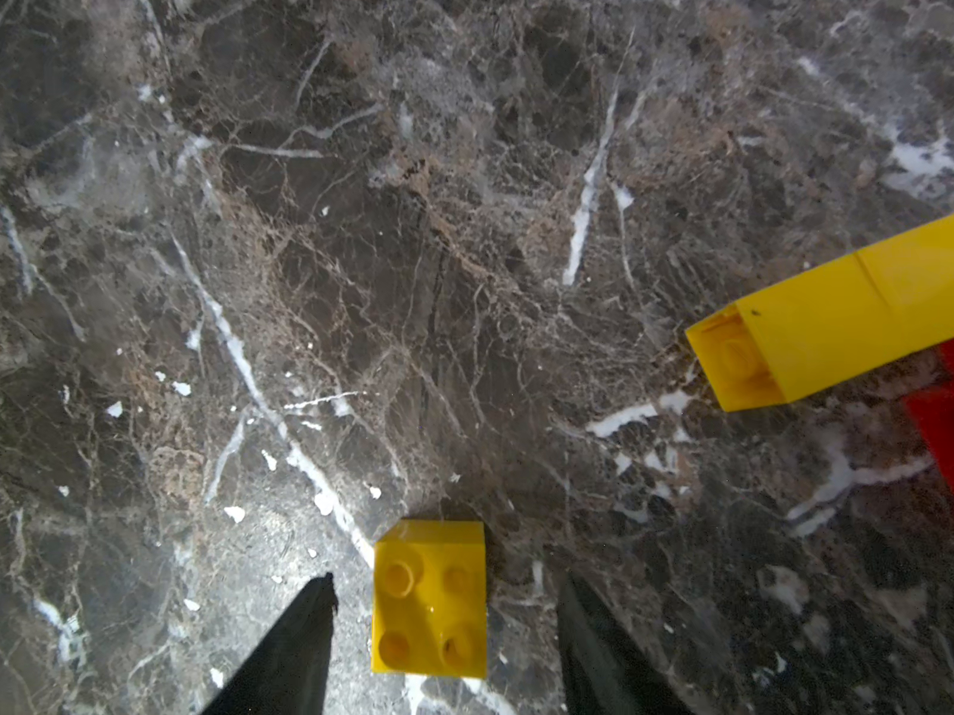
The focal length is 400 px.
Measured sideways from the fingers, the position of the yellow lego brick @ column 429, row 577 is 0.3 cm left.
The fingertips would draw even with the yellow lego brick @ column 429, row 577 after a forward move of 1.4 cm.
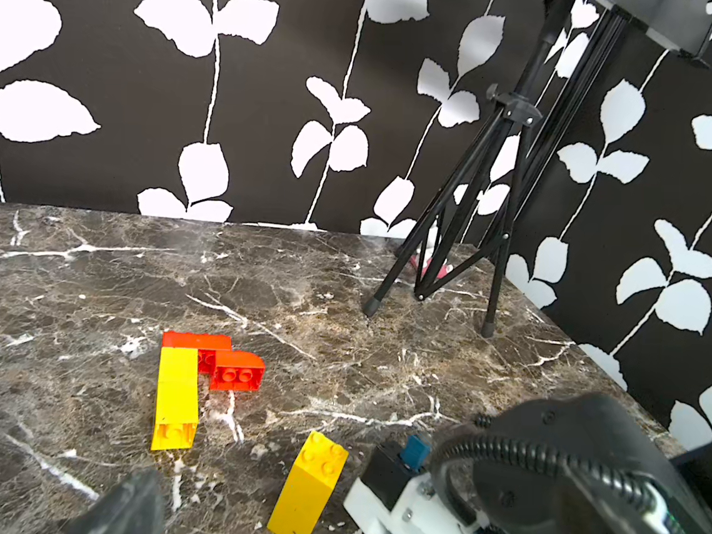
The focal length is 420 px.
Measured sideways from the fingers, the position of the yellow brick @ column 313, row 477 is 2.5 cm left.
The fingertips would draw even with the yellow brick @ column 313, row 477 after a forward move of 12.8 cm.
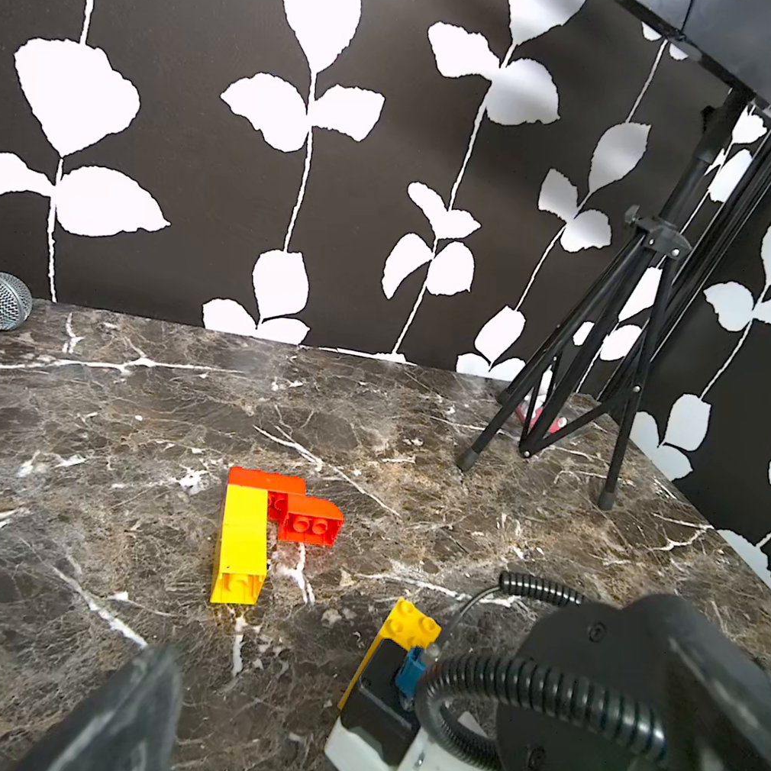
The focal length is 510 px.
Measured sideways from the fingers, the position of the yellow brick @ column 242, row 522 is 12.4 cm left.
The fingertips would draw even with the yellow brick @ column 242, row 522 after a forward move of 23.2 cm.
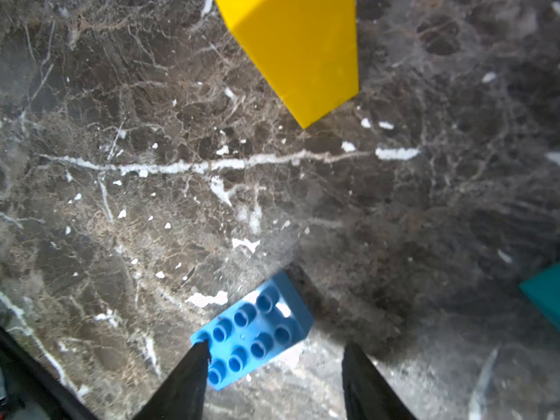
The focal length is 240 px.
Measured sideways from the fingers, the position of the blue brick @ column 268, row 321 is 0.3 cm left.
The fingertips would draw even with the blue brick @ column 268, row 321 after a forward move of 2.1 cm.
